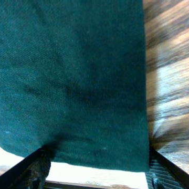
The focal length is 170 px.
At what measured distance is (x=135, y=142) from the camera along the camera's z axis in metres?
0.081

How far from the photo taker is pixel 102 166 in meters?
0.108

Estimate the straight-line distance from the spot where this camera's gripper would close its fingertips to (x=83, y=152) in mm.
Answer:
12

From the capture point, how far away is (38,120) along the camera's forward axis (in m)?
0.096

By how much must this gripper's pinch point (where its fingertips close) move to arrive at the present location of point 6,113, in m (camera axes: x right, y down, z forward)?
(-0.053, -0.023, 0.007)

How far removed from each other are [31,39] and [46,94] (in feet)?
0.088

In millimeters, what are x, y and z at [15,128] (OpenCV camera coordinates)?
(-50, 22, 109)

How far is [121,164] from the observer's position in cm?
9.8

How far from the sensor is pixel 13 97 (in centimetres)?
8.9

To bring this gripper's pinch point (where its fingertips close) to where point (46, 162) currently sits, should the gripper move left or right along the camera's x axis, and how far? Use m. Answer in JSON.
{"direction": "left", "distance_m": 0.027}

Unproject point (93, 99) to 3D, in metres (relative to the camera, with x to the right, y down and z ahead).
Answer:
(0.000, 0.002, 0.071)

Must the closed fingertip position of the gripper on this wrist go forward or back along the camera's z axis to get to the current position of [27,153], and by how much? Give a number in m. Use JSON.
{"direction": "forward", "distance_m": 0.031}

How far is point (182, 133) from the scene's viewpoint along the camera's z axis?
0.245 ft

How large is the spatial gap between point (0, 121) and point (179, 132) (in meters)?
0.105

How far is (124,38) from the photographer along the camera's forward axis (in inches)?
1.91

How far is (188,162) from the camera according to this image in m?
0.092

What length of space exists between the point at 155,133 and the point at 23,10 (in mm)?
73

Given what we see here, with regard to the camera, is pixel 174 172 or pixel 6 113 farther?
pixel 6 113

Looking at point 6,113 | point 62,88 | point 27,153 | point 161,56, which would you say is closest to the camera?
point 161,56

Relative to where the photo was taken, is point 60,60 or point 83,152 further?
point 83,152

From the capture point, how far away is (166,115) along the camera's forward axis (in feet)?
0.225

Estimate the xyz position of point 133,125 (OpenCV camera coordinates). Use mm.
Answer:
(17, 14, 74)

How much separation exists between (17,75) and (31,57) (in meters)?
0.015

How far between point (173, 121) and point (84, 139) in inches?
1.85

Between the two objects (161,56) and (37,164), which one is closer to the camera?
(161,56)

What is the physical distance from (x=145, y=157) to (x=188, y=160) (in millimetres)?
24

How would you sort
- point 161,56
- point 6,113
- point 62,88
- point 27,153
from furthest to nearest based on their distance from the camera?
point 27,153, point 6,113, point 62,88, point 161,56
